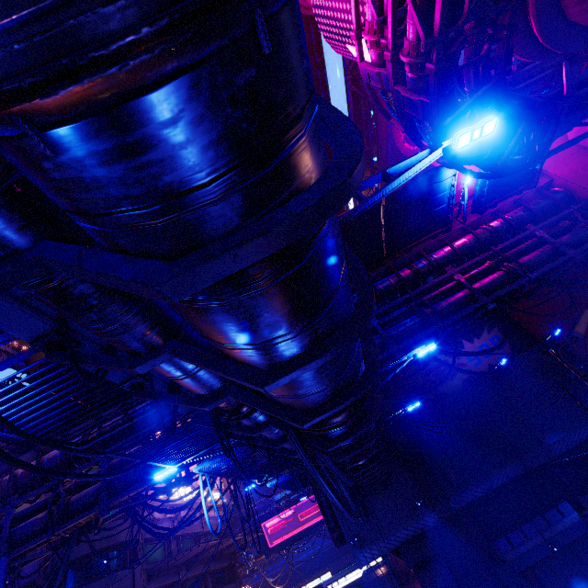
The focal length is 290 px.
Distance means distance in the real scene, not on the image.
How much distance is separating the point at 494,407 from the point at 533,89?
20011mm

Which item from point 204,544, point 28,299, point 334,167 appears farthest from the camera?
point 204,544

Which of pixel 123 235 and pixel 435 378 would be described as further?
pixel 435 378

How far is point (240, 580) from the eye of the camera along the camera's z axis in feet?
101

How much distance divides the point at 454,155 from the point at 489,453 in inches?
789

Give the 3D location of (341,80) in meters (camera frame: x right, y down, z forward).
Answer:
(4.79, -21.60, 29.73)

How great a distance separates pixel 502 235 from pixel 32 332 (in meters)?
19.8

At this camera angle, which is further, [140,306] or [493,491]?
[493,491]

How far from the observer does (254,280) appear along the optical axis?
73.5 inches

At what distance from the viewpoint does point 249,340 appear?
2.40m

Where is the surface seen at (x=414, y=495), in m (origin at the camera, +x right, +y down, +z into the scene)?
(8.02, 13.39, 19.52)

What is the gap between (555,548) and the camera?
16031 mm

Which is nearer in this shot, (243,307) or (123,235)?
(123,235)

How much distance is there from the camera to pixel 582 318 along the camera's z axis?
6.77 metres

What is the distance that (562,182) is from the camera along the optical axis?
55.1ft

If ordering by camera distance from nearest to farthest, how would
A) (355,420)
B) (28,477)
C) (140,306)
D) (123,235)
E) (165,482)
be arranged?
(123,235)
(140,306)
(355,420)
(165,482)
(28,477)

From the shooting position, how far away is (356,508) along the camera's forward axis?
8.95m

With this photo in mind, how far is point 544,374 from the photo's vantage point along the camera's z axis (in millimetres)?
21594

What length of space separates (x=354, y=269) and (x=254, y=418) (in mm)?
3894

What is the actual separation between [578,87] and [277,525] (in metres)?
46.7

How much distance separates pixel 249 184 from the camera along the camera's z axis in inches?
56.5

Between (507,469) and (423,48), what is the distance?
82.5 feet

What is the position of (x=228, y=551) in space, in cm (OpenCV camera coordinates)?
(-643, 2524, 2880)
